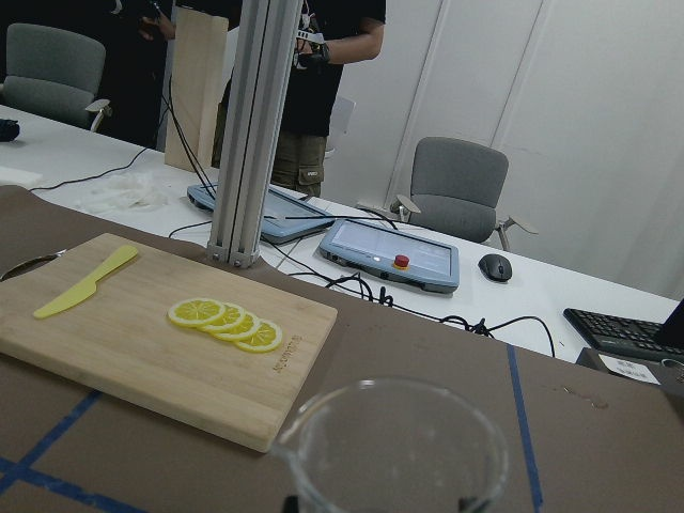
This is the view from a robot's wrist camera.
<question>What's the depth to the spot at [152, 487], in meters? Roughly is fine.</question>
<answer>0.36 m.</answer>
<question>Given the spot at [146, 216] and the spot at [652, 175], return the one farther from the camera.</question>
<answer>The spot at [652, 175].</answer>
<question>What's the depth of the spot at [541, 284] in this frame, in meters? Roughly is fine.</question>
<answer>1.18 m.</answer>
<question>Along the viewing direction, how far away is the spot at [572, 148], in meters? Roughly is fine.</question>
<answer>2.35 m.</answer>
